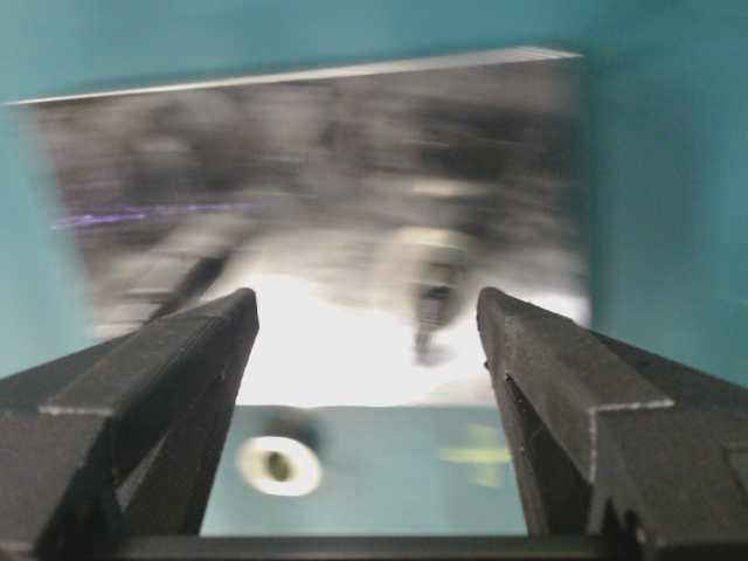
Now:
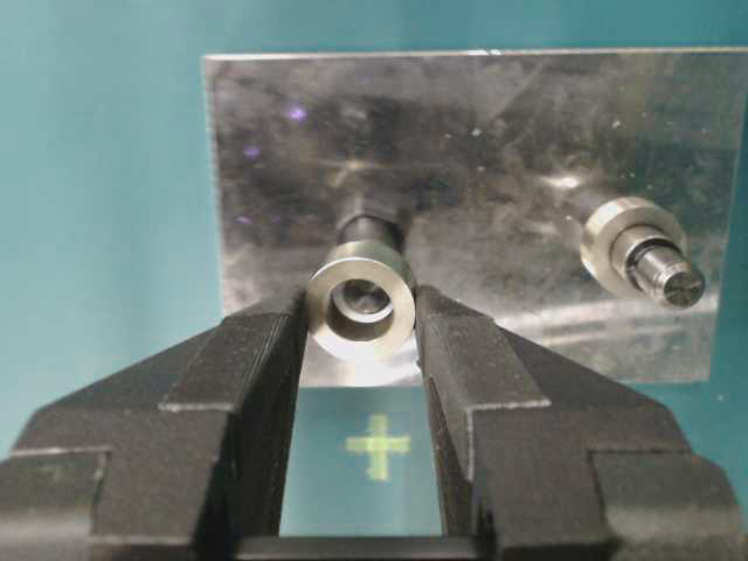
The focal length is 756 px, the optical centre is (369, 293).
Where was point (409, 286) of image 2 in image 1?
moved
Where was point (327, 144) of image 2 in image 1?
[154, 178]
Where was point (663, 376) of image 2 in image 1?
hidden
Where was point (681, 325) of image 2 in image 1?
hidden
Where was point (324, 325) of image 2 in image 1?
moved
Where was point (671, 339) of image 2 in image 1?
hidden
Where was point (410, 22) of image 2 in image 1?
[246, 39]
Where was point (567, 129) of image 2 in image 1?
[393, 151]
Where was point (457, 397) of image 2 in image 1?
on the gripper
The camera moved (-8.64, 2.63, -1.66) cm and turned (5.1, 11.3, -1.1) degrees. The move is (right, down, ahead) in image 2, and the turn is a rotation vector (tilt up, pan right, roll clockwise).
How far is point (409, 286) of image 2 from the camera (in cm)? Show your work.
Match in image 1: it moved, so can't triangulate
Depth ~ 16.0 cm
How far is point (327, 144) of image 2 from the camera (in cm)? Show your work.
Match in image 1: (154, 178)
Lens distortion: small
Without the rotation = (154, 178) rotated by (-5.1, -11.3, 1.1) degrees = (-14, 234)
Parallax in x = -14 - 327 = -341 px
Pixels from centre = -14 - 369 = -383 px
Depth = (focal length * move right - pixels from centre * move ahead) / parallax = (756 * (-8.64) - (-383) * (-1.66)) / (-341) = (-6531.84 - 635.78) / (-341) = -7167.62 / (-341) = 21.0 cm
